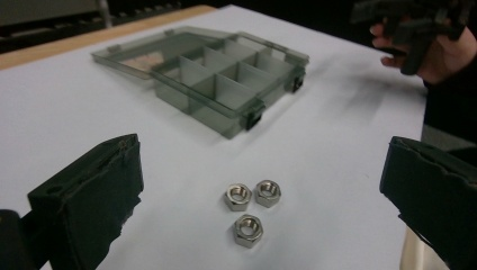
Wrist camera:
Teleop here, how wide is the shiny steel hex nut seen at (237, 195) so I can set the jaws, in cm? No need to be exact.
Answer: 2cm
